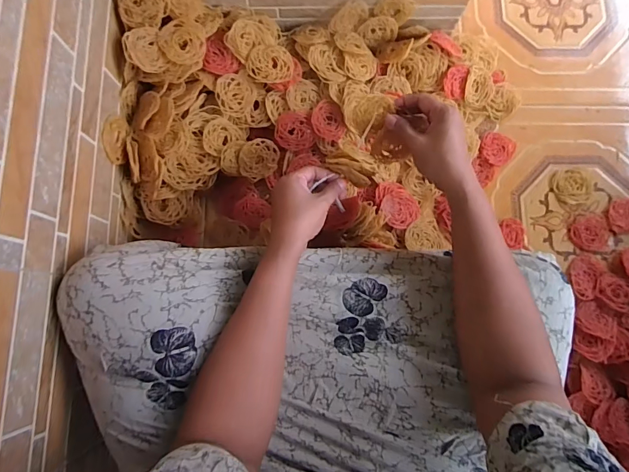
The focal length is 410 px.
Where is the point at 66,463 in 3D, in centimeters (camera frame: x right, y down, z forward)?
(-26.9, 24.7, 44.9)

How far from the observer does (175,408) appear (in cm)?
41.1

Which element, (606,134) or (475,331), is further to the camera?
(606,134)

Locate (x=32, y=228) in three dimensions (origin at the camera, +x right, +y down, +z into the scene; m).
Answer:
(-0.270, -0.007, 0.397)

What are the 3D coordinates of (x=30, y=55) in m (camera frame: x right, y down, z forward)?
(-0.271, -0.172, 0.395)

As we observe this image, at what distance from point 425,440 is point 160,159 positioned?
0.481m

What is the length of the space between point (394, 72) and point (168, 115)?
13.63 inches

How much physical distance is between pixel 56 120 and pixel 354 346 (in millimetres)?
404

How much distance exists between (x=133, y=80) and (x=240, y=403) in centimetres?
46.4

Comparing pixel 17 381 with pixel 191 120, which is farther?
pixel 191 120

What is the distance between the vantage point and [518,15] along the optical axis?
722 millimetres

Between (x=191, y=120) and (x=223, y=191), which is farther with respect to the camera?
(x=223, y=191)

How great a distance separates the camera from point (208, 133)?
0.582m

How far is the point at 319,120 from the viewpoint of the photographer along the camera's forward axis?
612 mm

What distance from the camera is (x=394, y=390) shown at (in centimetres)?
45.6

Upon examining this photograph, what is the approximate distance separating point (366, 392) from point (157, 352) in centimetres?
22.6

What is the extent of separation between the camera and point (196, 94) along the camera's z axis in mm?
589

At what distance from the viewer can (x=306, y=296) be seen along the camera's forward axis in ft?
1.595

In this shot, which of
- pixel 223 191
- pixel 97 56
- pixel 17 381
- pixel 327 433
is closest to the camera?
pixel 17 381

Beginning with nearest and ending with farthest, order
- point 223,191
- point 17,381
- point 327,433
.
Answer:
point 17,381
point 327,433
point 223,191

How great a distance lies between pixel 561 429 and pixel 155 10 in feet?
2.156

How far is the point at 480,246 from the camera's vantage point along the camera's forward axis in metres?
0.434

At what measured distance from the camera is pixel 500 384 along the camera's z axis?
0.401 m
